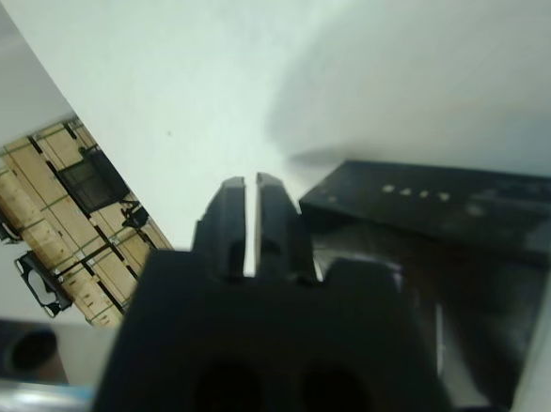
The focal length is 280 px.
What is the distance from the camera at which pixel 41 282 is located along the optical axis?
6.431 ft

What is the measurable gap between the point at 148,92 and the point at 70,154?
8.129 feet

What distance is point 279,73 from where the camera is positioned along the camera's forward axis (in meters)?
0.095

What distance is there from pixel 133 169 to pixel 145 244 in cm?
242.2

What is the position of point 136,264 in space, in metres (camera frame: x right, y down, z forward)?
(-1.291, 0.545, 2.480)

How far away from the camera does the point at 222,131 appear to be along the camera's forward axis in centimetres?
14.3

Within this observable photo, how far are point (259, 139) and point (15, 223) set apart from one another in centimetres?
282.6

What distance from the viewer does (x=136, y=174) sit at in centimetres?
37.5

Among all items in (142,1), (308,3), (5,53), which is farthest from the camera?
(5,53)

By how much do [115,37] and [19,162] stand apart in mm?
2504

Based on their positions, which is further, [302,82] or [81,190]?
[81,190]

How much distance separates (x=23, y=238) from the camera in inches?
80.77

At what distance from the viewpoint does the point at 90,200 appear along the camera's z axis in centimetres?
197.6

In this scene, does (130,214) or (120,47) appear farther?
(130,214)

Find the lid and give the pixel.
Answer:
[434,207]

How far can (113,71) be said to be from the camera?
210 millimetres

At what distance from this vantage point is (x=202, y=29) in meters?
0.106

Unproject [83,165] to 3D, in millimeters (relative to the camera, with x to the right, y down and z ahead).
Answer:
(-1439, -303, 1950)
